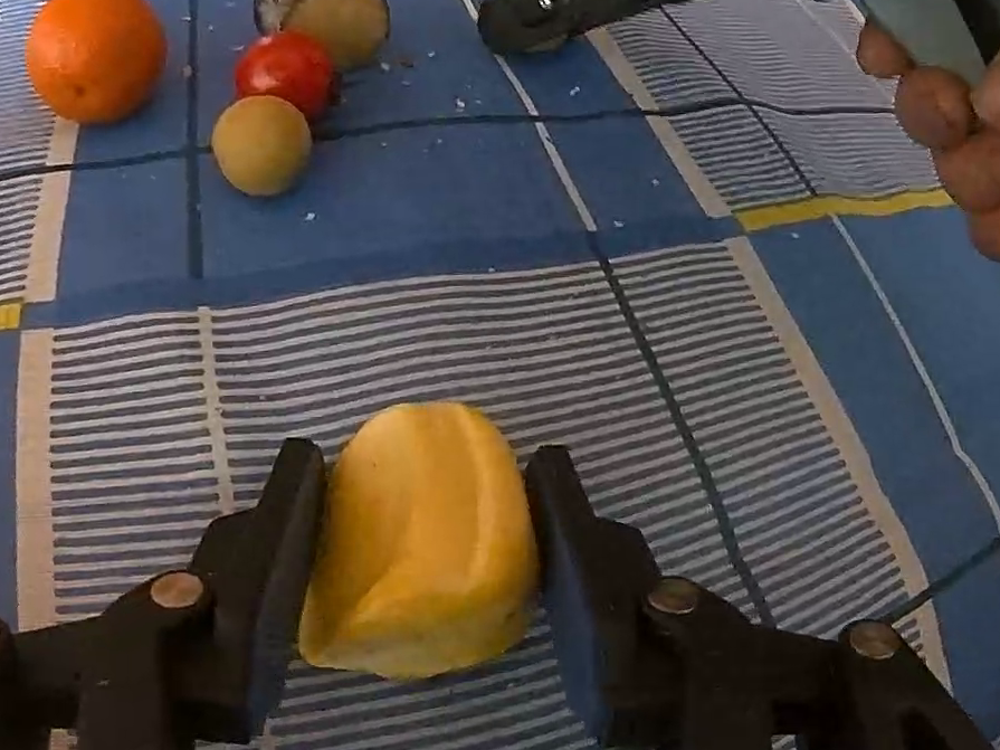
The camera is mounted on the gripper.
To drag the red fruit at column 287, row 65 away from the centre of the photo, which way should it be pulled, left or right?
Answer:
left
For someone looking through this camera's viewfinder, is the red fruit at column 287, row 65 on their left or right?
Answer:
left
